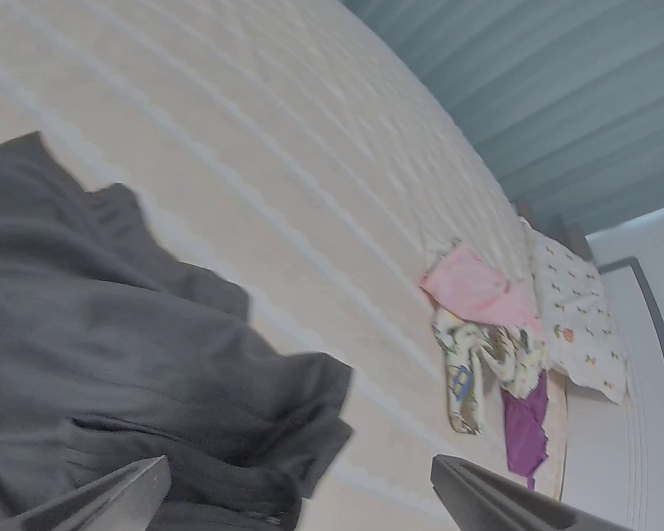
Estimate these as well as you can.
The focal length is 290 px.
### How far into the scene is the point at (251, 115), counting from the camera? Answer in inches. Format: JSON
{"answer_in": 11.5}

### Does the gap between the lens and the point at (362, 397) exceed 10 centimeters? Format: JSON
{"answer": true}

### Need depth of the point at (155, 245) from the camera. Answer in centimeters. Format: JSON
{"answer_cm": 16.0}

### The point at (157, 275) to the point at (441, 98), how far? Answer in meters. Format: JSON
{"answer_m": 1.495}

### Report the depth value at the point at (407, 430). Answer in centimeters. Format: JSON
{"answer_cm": 26.4}

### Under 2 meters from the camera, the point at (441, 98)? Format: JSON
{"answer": true}

